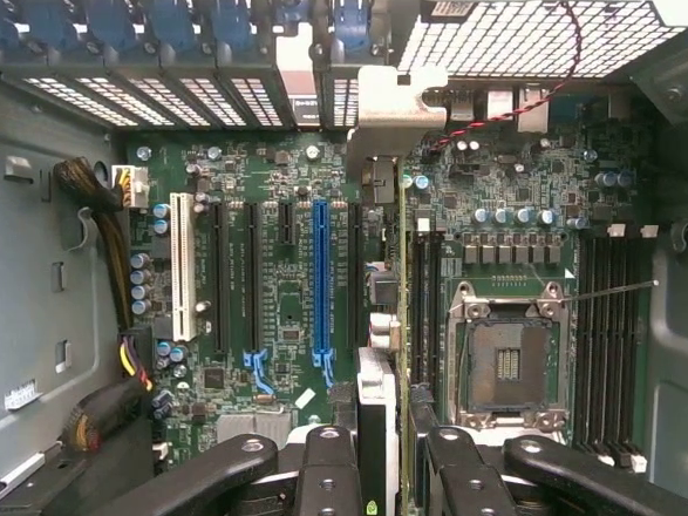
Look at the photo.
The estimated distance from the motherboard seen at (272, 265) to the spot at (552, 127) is 19.1 centimeters.
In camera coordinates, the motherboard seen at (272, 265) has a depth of 28.1 centimeters.
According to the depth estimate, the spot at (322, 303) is 27.7 centimeters from the camera.
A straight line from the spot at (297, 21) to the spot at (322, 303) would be 15.7 centimeters long.
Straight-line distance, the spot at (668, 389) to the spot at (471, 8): 25.7 centimeters.
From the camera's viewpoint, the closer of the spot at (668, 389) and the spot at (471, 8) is the spot at (471, 8).
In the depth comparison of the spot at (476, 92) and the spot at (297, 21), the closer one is the spot at (297, 21).
